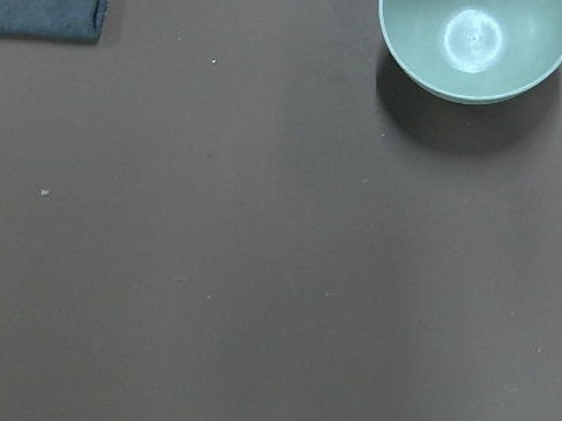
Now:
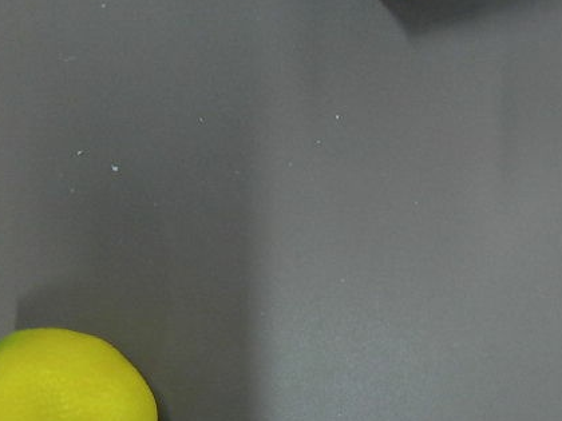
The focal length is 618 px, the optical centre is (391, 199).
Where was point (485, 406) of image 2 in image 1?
out of view
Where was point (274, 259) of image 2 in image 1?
out of view
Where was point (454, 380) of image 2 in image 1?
out of view
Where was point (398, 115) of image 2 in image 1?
out of view
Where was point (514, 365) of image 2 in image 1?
out of view
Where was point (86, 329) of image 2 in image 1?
out of view
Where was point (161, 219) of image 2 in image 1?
out of view
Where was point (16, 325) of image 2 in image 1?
out of view
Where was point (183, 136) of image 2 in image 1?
out of view
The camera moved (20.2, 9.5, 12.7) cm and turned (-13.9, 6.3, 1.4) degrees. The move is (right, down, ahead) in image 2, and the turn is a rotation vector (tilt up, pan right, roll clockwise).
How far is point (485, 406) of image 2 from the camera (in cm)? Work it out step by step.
In image 1: out of view, so can't triangulate
Estimated depth: about 34.1 cm
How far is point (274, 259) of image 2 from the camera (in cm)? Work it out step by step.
In image 1: out of view, so can't triangulate
Estimated depth: about 33.0 cm
